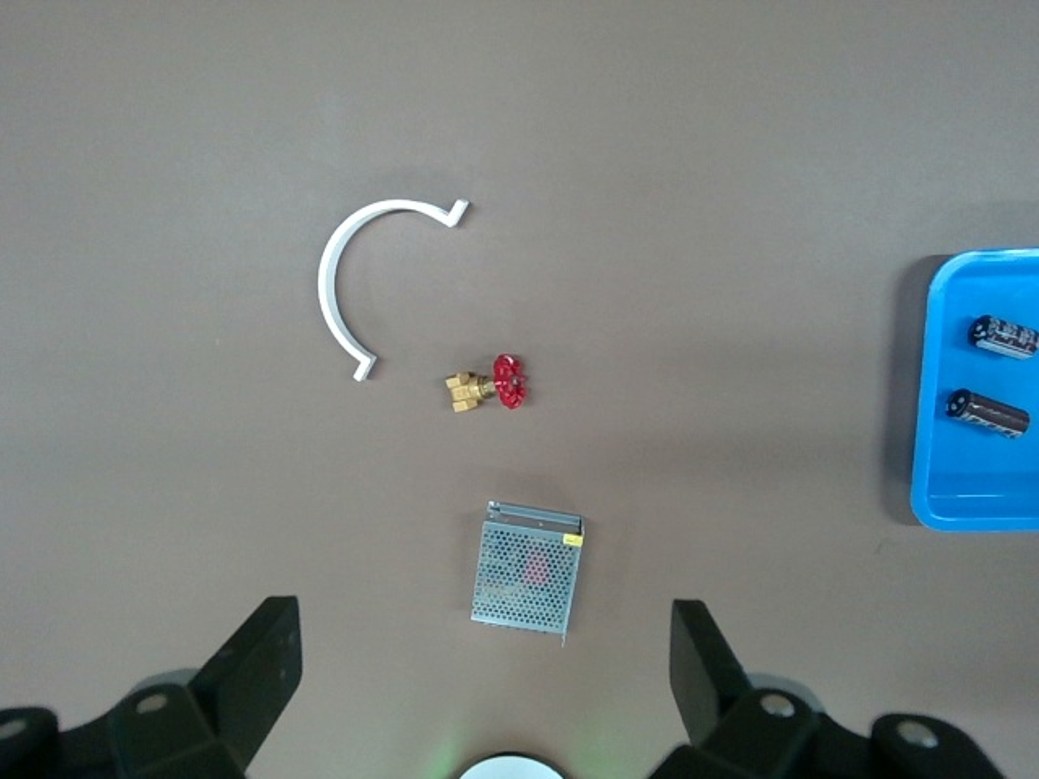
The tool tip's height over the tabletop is 47cm.
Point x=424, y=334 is 0cm above the tabletop.
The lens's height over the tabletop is 61cm.
